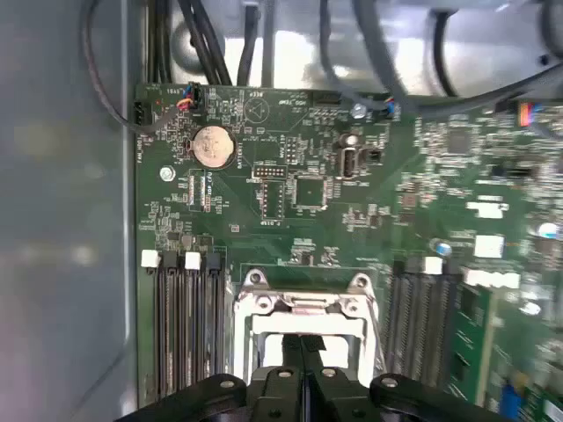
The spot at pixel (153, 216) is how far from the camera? 169 mm
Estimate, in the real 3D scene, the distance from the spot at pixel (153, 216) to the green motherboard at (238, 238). 43 mm
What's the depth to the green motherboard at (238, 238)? 170 mm
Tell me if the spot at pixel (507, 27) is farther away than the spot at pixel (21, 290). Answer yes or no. yes
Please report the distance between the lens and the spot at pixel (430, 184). 168 mm
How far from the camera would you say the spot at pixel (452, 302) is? 171 mm
